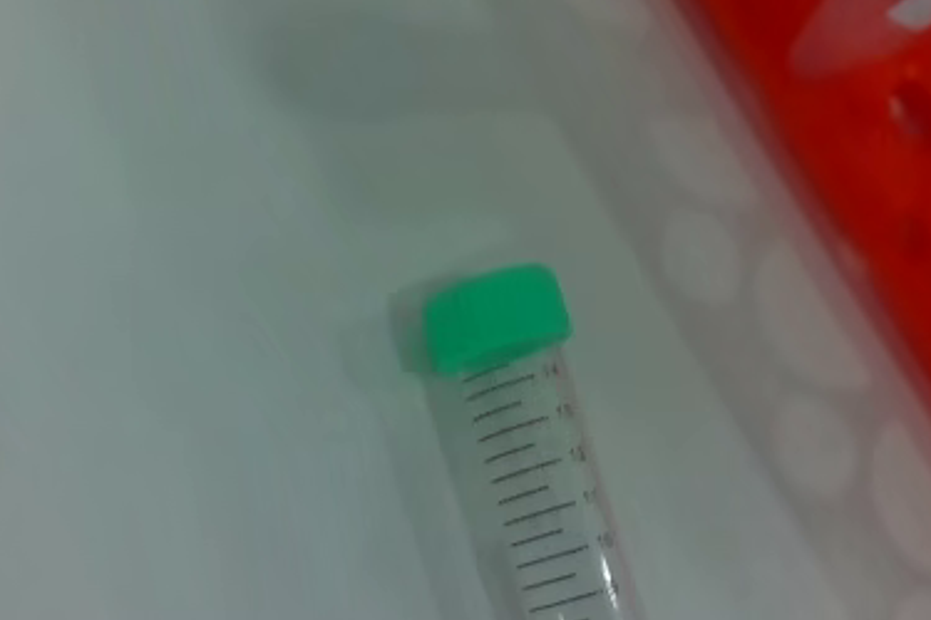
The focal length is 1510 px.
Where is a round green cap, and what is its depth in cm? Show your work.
Position in the image: (497, 321)
Edges: (426, 341), (563, 295)
Size in the image = sqrt((563 - 426)^2 + (341 - 295)^2) = 145 px
True size ≈ 2.0 cm
Distance = focal length * true size / size in the image = 1510 * 2.0 / 145 = 20.8 cm
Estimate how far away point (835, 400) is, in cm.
24.8
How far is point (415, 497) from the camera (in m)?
0.21
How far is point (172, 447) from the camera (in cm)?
19.6
